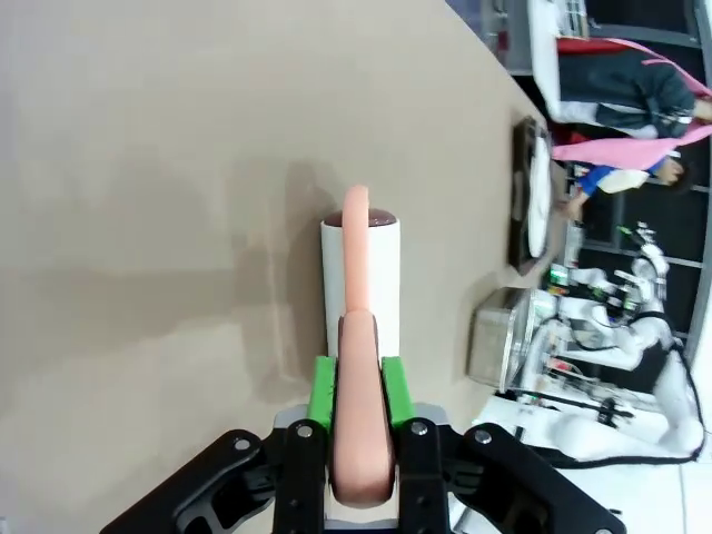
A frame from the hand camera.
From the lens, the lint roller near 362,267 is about 6.9 inches away.
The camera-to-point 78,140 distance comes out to 4.4 inches.
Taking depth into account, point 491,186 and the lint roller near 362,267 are 16.4 inches apart.
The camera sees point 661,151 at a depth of 56.2 inches.
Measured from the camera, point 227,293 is 7.2 inches away.
